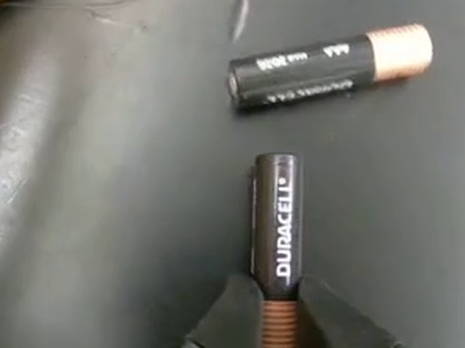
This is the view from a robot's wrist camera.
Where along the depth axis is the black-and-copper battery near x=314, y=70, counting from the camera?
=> about 10.9 cm
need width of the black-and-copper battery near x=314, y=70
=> about 1.1 cm
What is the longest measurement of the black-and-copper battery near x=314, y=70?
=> about 4.6 cm
